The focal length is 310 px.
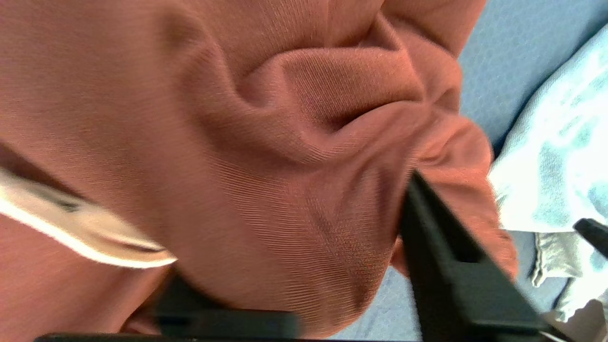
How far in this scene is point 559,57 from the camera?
0.214m

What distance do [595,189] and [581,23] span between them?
0.137 meters

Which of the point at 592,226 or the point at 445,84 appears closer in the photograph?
the point at 445,84

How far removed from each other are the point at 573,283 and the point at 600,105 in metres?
0.286

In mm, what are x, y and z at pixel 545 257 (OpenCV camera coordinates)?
(265, 91, 335)

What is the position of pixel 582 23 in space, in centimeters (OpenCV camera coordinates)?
(19.2, -10.4, 21.1)

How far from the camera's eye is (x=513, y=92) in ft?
0.703

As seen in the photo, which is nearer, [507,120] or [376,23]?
[376,23]

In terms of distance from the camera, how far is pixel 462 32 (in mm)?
135

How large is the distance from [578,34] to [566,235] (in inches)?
8.15

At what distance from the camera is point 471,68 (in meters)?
0.196

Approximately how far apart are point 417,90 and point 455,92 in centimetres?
3.3

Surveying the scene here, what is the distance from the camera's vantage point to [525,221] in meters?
0.232

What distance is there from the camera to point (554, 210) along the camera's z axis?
236 mm

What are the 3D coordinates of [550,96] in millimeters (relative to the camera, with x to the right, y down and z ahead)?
(167, -53, 206)

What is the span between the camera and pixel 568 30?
0.209 metres

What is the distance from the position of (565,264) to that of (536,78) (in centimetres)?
24.7

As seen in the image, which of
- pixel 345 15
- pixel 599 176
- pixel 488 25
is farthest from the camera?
pixel 599 176

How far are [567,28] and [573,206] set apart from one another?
0.133 meters

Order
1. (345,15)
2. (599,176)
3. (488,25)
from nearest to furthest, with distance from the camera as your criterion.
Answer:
(345,15) → (488,25) → (599,176)

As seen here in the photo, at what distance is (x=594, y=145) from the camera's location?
0.817 ft

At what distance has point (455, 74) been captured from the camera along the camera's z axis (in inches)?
5.45

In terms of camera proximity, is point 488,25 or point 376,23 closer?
point 376,23
